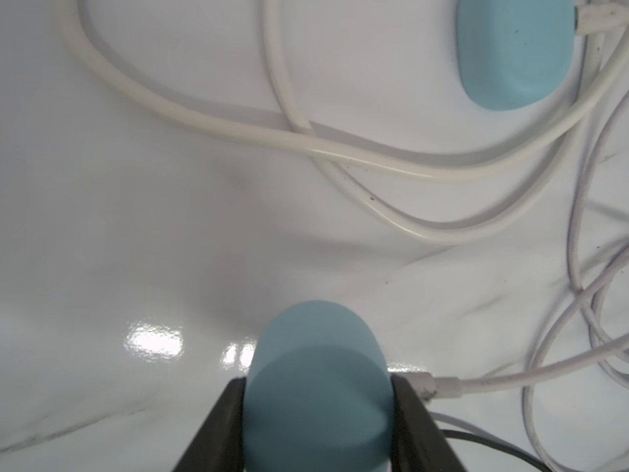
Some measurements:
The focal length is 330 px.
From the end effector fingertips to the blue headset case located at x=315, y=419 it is 23 mm.
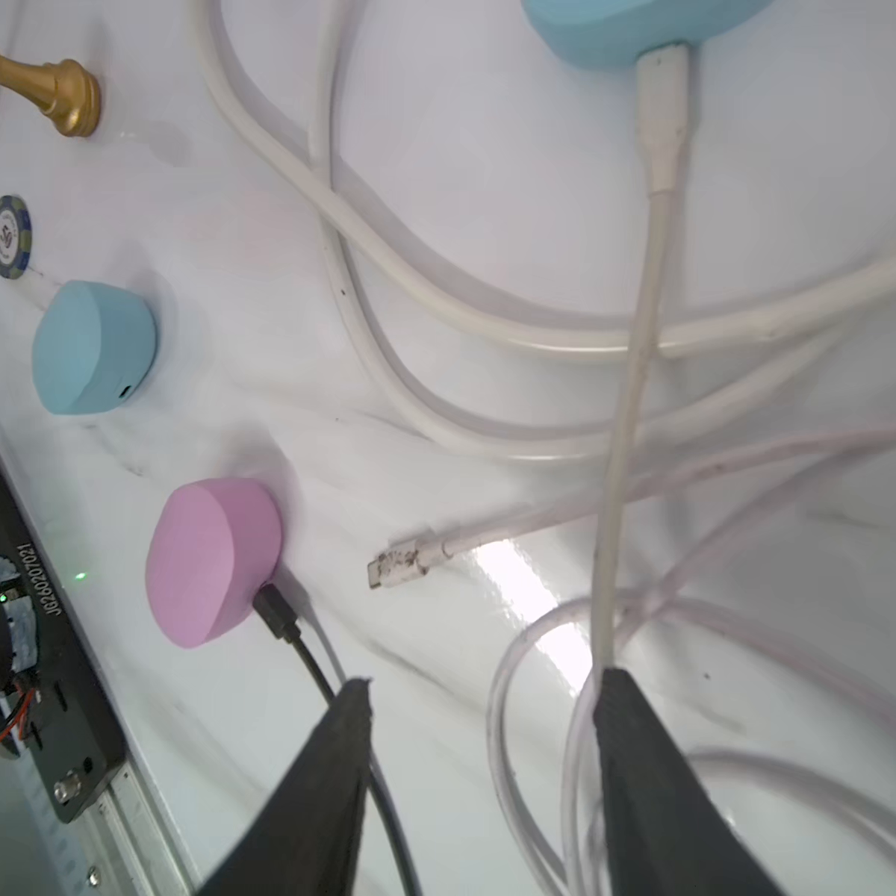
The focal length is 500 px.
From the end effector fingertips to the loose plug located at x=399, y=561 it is 64 mm.
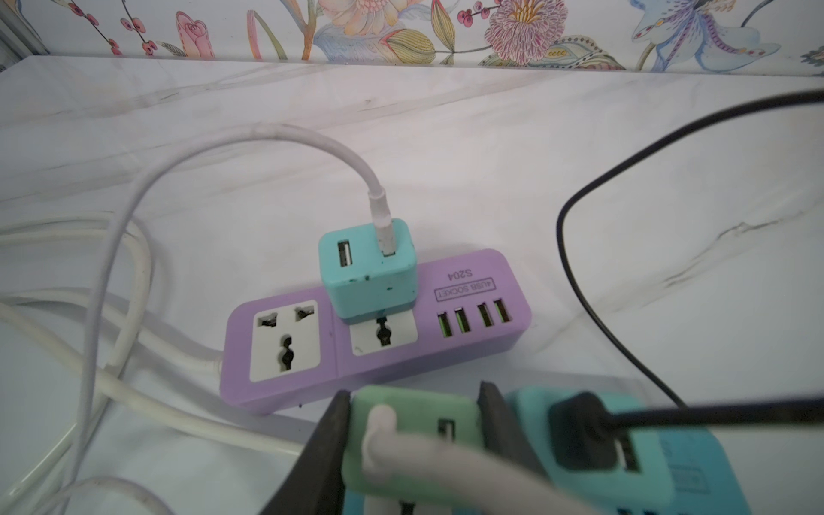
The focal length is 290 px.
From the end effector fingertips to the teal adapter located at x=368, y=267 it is 51 mm.
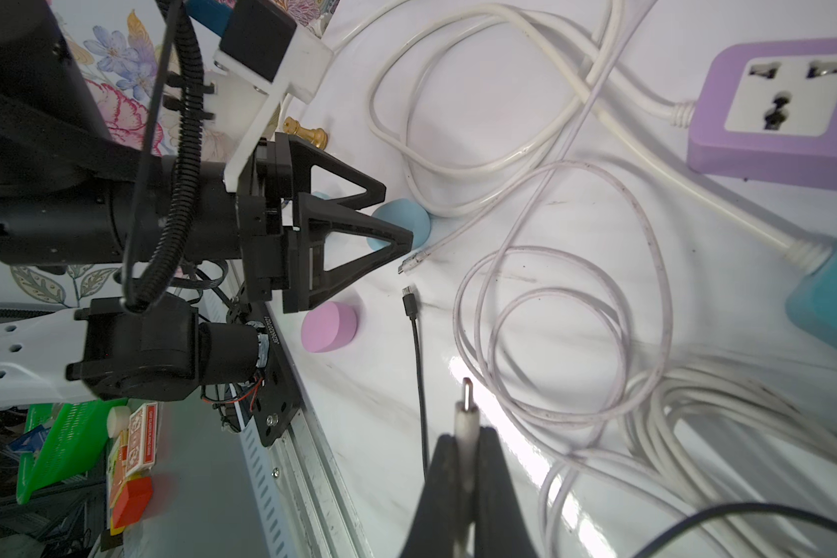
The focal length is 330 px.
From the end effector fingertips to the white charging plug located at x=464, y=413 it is 19 mm.
